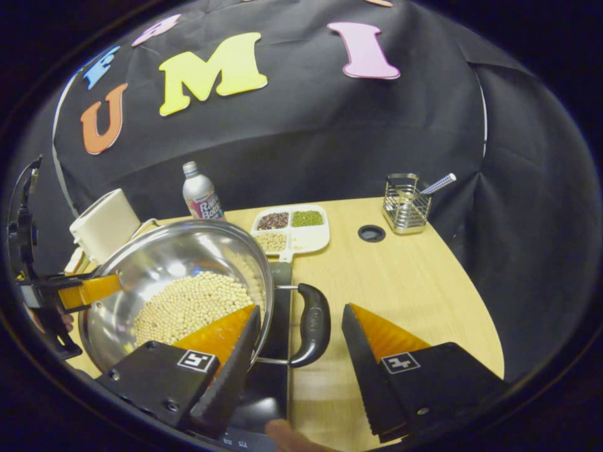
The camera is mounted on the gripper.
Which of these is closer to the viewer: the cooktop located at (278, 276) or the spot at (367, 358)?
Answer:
the spot at (367, 358)
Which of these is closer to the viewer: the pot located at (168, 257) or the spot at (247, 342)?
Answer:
the spot at (247, 342)
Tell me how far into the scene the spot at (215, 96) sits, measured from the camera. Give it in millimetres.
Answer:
approx. 436 mm
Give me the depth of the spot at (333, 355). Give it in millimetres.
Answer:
approx. 187 mm
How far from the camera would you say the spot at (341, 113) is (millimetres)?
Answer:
approx. 475 mm
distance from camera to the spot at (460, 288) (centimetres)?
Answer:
approx. 22.8 cm
